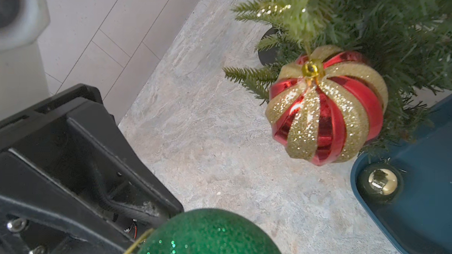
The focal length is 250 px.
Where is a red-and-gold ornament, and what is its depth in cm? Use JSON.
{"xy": [327, 94], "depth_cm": 14.6}
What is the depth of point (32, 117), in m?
0.134
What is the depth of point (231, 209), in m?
0.521
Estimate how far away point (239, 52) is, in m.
0.658
